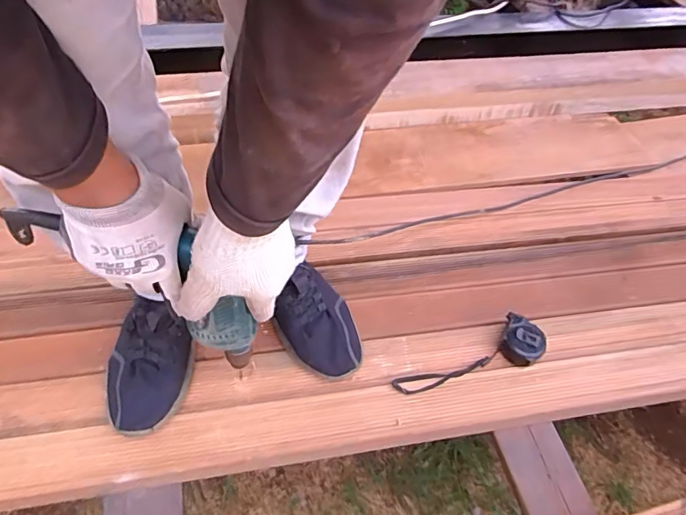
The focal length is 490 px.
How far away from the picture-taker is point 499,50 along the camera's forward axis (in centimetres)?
122.7

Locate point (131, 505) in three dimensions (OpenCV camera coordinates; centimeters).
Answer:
(-25.5, 29.9, 59.2)

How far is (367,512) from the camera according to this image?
1.36 m

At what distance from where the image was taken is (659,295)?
839 millimetres

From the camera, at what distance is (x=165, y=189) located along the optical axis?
0.42 metres

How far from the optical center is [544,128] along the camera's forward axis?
3.835 ft

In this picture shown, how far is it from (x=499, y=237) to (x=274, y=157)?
63.2 cm

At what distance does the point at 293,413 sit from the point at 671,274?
72.4 centimetres

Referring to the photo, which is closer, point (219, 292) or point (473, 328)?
point (219, 292)

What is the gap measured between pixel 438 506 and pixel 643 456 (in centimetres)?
73.8

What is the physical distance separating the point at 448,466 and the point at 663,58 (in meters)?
1.24

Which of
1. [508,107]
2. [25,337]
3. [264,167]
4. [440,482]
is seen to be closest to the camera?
[264,167]

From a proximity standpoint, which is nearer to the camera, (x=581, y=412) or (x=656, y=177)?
(x=581, y=412)

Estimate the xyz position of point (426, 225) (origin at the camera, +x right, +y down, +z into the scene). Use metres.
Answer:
(0.146, -0.056, 0.856)

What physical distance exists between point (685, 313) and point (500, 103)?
0.59 meters

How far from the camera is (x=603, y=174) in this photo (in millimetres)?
1083

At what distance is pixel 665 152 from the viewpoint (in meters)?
1.15

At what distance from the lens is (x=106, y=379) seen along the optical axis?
0.64 metres

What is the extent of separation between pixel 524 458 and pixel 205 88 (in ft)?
2.90

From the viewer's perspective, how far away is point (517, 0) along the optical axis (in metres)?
1.31

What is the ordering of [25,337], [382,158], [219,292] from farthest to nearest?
[382,158], [25,337], [219,292]

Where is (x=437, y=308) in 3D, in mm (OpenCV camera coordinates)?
(148, 80, 768)
